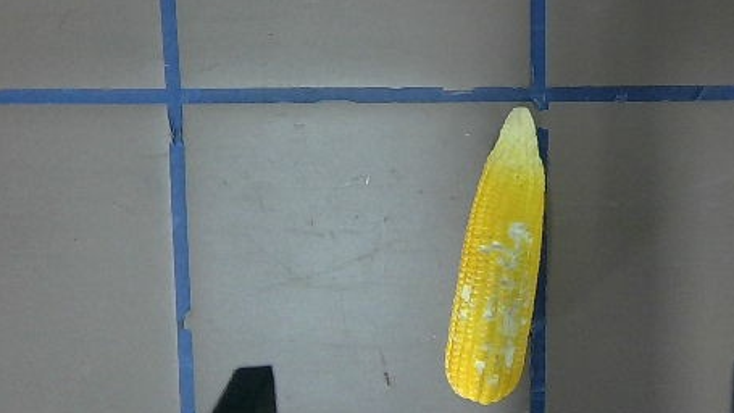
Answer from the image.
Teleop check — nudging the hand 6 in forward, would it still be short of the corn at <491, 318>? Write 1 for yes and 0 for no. 1
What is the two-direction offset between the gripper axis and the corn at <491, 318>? right: 0.6 in, down: 4.0 in
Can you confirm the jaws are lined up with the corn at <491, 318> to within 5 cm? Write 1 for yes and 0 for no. 0
